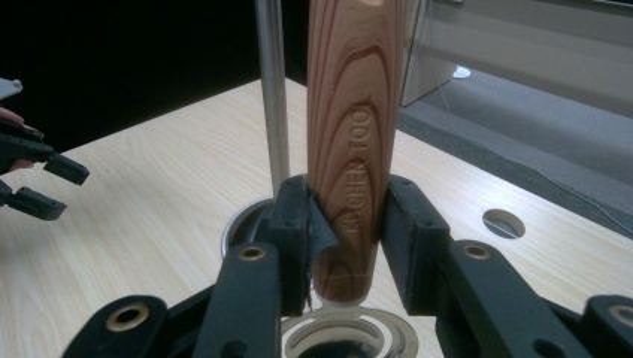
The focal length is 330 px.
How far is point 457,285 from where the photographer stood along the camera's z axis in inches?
2.59

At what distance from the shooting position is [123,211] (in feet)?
1.368

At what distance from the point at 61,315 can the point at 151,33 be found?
109.6 centimetres

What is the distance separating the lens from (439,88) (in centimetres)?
215.8

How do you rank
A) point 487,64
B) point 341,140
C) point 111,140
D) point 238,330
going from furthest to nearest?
1. point 487,64
2. point 111,140
3. point 341,140
4. point 238,330

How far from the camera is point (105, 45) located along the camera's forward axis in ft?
3.443

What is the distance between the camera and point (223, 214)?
0.414m

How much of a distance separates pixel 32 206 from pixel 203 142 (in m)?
0.251

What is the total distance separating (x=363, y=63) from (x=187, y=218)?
38.2 cm

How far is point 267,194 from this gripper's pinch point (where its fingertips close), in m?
0.336

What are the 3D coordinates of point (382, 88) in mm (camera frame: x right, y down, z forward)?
(16, -22, 80)

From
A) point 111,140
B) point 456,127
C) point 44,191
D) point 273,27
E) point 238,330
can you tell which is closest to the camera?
point 238,330

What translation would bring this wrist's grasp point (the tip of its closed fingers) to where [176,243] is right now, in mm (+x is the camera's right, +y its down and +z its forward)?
(-172, 70, 268)

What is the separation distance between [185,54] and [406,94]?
123.4 centimetres

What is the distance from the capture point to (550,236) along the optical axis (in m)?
0.401

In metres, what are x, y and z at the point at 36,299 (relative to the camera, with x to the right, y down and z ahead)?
(-0.285, 0.123, 0.329)

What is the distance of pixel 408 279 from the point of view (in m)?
0.079

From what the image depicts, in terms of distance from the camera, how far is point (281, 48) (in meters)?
0.238

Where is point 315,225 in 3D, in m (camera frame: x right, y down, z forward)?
(0.000, 0.013, 0.088)

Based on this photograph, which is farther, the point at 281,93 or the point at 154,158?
the point at 154,158

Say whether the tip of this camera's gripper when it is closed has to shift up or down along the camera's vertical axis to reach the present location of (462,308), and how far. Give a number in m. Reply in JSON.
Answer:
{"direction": "down", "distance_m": 0.019}

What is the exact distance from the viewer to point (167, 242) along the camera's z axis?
38.1cm

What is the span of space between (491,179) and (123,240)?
0.502 meters

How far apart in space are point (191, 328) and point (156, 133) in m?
0.547

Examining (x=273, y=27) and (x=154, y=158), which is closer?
(x=273, y=27)

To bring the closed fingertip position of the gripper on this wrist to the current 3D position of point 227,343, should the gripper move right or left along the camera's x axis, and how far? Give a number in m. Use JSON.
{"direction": "left", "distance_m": 0.022}

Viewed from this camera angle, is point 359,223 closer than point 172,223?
Yes
